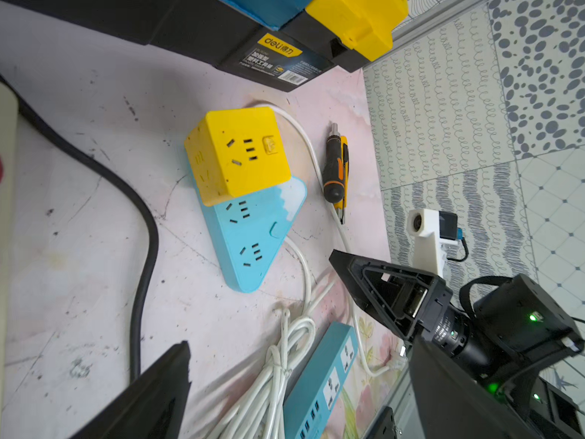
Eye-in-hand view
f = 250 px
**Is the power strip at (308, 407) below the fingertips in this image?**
Yes.

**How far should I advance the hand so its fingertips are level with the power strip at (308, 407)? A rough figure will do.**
4 in more.

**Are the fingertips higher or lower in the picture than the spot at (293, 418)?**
The fingertips are higher in the picture.

